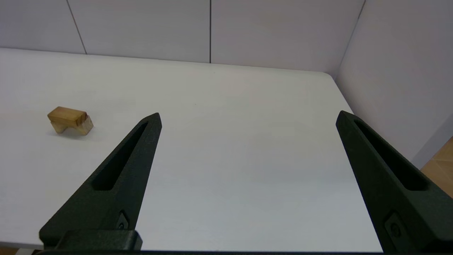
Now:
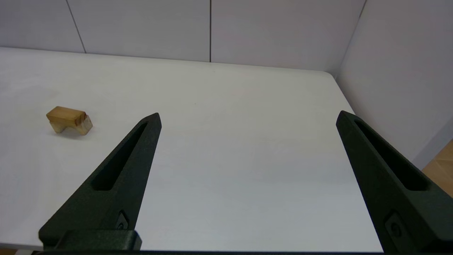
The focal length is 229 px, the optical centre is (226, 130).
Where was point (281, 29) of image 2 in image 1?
[281, 30]
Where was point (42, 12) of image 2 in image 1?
[42, 13]
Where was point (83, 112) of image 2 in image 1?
[84, 113]
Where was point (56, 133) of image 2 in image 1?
[57, 133]
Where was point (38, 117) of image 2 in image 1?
[39, 118]
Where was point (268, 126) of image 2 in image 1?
[268, 127]
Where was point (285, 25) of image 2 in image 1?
[284, 26]
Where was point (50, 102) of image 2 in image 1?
[50, 103]
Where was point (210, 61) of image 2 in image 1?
[210, 62]
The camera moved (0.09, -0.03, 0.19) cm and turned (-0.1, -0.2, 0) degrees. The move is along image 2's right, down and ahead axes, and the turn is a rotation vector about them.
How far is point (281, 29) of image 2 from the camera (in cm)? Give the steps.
Same point in image 1: (281, 30)
Lens distortion: small
Without the rotation = (281, 30) rotated by (0.1, 0.2, 0) degrees = (282, 29)
Shift in x = 282 - 281 = 1 px, too small to triangulate
Depth ≈ 61.8 cm
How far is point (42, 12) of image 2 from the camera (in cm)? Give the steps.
Same point in image 1: (42, 13)
Lens distortion: small
Without the rotation = (42, 13) rotated by (0.1, 0.2, 0) degrees = (43, 13)
Shift in x = 43 - 42 = 1 px, too small to triangulate
Depth ≈ 62.5 cm
